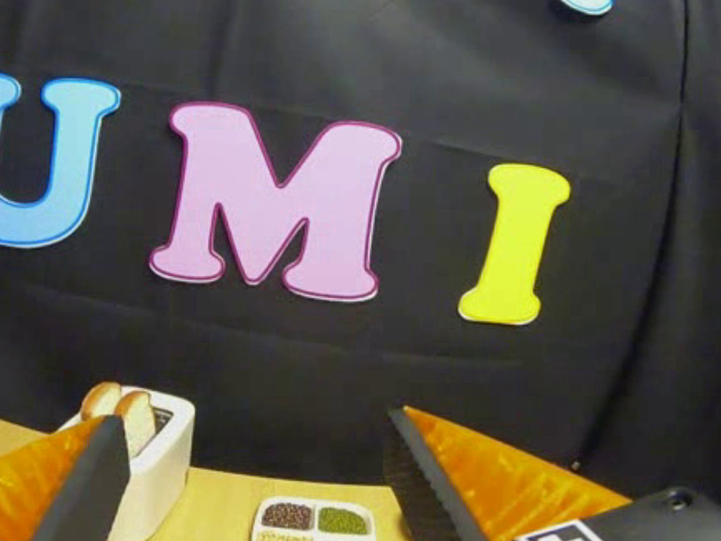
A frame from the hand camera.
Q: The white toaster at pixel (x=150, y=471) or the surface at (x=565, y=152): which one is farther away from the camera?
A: The surface at (x=565, y=152).
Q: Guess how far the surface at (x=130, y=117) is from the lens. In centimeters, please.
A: Approximately 72.6cm.
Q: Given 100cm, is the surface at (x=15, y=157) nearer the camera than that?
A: Yep.
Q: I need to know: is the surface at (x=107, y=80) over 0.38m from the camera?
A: Yep.
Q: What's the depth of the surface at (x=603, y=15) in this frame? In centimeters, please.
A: Approximately 87.5cm.
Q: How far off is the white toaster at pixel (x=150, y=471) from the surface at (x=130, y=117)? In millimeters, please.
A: Approximately 578mm.
